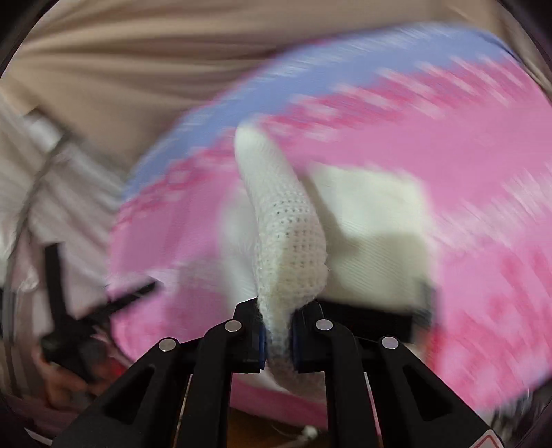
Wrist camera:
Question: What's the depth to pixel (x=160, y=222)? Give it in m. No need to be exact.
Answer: Approx. 0.49 m.

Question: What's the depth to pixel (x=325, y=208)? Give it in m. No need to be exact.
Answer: Approx. 0.27 m.

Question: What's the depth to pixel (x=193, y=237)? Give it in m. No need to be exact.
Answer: Approx. 0.40 m.

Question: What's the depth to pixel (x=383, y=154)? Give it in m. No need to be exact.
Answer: Approx. 0.26 m.

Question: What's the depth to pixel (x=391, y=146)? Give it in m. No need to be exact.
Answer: Approx. 0.26 m.

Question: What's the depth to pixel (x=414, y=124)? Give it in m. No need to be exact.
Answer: Approx. 0.25 m.

